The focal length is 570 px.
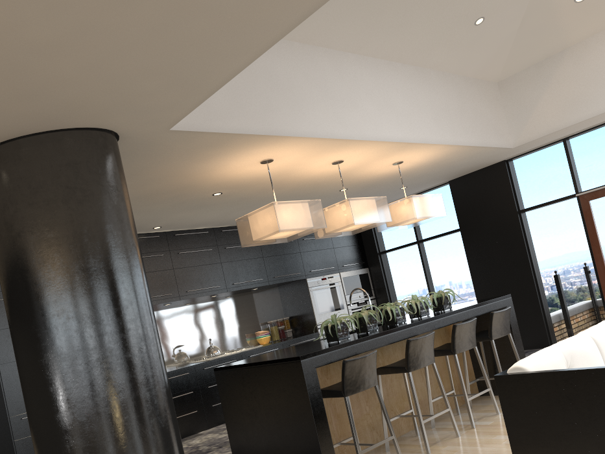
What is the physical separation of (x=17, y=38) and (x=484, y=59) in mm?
5229

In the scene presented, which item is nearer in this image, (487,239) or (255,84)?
(255,84)

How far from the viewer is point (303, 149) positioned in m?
5.03

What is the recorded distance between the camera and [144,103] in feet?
11.0

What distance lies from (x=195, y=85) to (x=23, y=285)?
5.02ft

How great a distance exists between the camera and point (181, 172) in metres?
4.85

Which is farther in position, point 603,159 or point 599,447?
point 603,159

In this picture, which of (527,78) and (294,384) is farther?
(527,78)

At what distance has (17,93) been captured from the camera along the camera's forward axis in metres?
2.91

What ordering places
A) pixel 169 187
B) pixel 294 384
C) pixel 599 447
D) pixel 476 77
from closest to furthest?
pixel 599 447, pixel 294 384, pixel 169 187, pixel 476 77

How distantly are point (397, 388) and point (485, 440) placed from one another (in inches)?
42.5

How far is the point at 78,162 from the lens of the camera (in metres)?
3.45

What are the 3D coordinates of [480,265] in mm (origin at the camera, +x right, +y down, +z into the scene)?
(2477, 540, 7974)

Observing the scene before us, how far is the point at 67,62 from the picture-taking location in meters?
2.74

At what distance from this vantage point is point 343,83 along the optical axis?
518 cm

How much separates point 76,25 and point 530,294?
658 centimetres

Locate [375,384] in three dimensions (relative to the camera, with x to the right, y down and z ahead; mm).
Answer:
(580, 1238, 4418)

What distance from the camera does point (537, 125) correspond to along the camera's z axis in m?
6.80

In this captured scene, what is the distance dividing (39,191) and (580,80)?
18.6 feet

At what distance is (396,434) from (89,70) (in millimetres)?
4148

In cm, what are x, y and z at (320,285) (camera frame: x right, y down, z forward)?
(27, 88, 864)

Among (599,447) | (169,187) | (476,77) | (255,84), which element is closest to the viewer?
(599,447)

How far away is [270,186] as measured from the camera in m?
6.10
